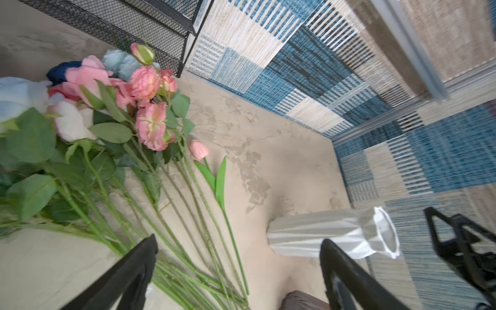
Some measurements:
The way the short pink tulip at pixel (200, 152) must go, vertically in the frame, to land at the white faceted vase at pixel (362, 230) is down.
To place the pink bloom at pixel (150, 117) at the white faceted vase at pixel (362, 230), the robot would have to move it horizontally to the right in the image.
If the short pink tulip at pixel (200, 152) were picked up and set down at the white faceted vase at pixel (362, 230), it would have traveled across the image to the right.
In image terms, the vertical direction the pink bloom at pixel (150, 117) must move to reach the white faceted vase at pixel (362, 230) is down.
